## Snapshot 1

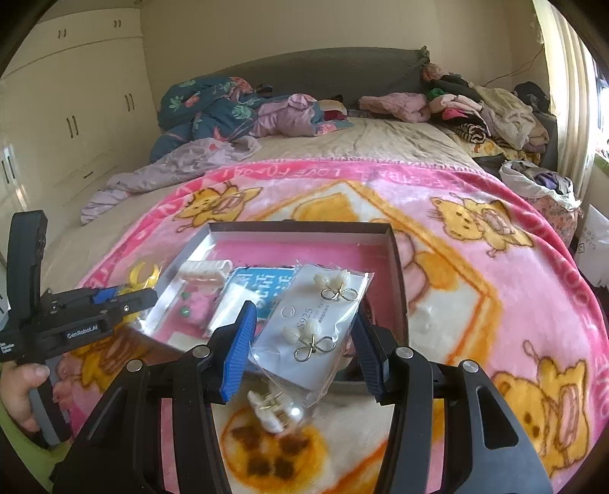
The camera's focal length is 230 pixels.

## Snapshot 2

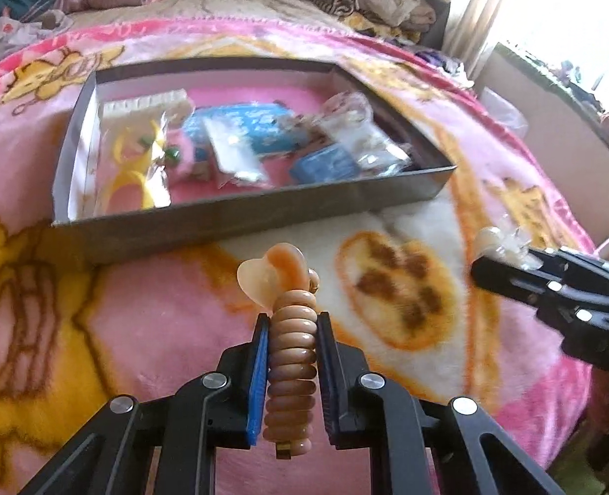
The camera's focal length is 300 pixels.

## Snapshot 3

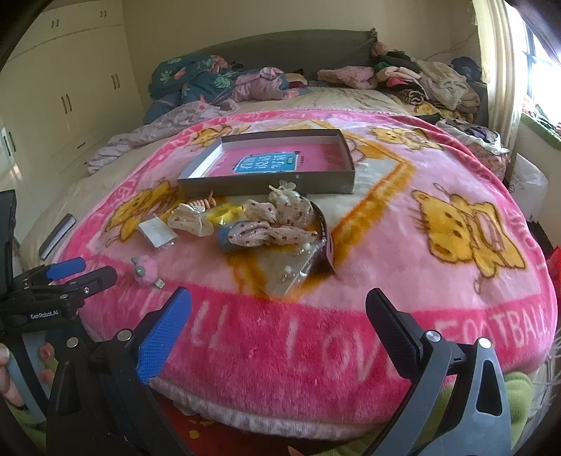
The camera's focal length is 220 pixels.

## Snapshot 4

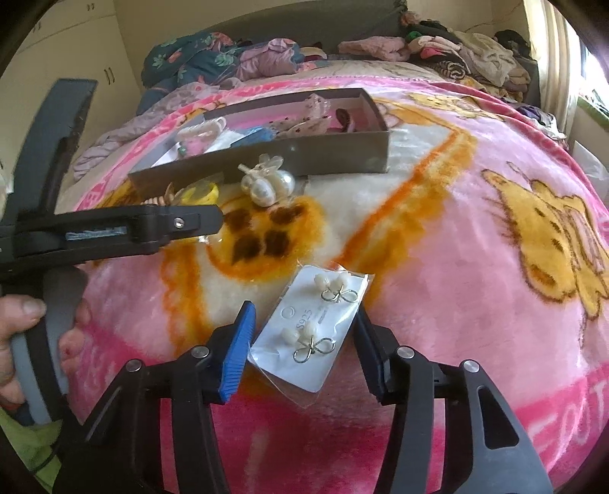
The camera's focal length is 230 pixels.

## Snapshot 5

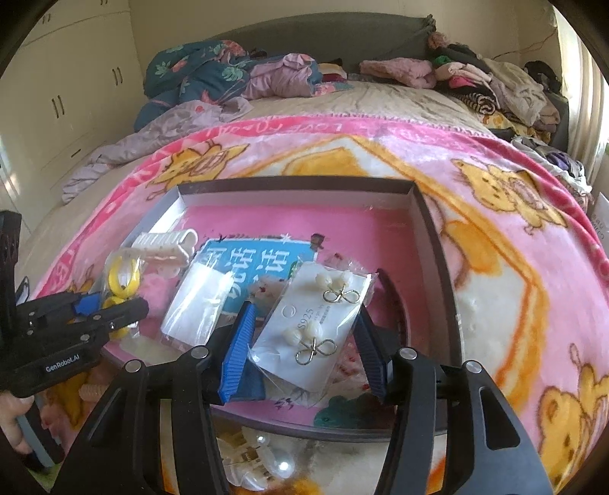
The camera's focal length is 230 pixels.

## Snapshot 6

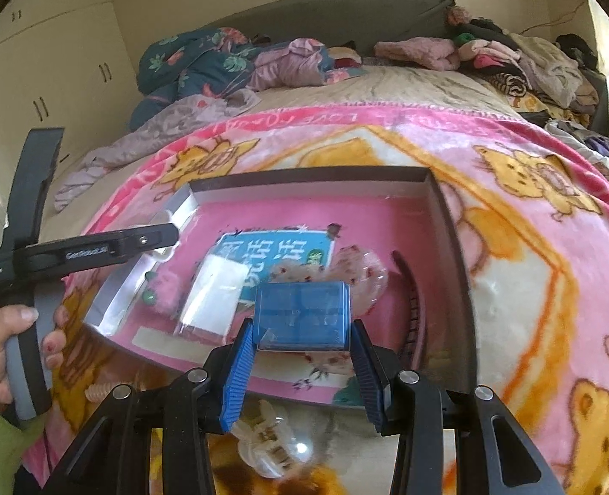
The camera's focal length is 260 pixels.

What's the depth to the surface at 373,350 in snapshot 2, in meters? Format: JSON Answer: {"estimate_m": 0.164}
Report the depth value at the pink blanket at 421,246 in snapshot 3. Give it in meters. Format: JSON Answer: {"estimate_m": 0.226}
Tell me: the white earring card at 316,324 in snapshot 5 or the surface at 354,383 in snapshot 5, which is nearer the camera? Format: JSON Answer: {"estimate": "white earring card at 316,324 in snapshot 5"}
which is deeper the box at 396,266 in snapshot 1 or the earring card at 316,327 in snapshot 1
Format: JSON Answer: {"estimate": "box"}
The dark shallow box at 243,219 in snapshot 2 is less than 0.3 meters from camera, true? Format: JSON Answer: {"estimate": true}
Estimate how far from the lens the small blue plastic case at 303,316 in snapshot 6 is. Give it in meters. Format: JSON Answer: {"estimate_m": 0.105}
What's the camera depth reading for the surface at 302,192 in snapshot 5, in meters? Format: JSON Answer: {"estimate_m": 0.255}
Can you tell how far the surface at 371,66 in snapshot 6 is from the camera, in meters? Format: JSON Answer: {"estimate_m": 1.202}
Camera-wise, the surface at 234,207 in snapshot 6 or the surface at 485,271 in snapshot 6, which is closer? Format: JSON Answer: {"estimate": "surface at 485,271 in snapshot 6"}
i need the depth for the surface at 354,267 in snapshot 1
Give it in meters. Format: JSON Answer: {"estimate_m": 0.307}
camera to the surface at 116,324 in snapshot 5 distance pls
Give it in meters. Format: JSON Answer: {"estimate_m": 0.123}
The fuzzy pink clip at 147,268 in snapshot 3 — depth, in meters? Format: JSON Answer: {"estimate_m": 0.232}
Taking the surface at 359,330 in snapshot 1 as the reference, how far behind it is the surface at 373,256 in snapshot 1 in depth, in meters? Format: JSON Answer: {"estimate_m": 0.226}
